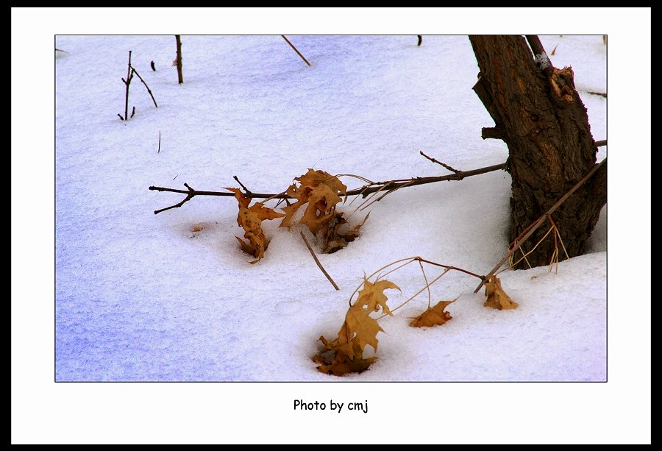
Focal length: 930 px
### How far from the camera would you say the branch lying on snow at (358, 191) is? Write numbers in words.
One hundred seventy-nine centimetres.

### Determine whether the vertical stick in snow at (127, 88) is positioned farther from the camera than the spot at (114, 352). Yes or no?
Yes.

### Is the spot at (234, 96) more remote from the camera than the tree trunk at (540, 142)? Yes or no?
Yes.

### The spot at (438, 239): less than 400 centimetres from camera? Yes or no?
Yes.

